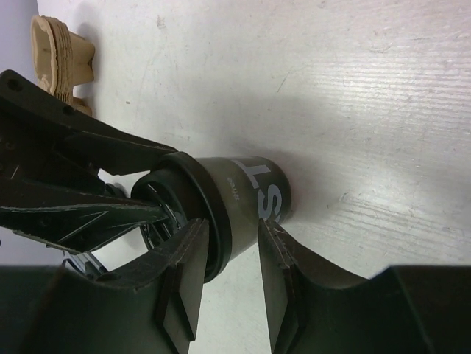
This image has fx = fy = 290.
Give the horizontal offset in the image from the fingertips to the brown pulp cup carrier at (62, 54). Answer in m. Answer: 0.25 to the left
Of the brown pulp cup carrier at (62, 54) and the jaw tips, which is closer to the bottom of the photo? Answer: the jaw tips
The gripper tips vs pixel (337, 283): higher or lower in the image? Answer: higher
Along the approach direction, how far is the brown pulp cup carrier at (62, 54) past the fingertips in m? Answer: 0.32
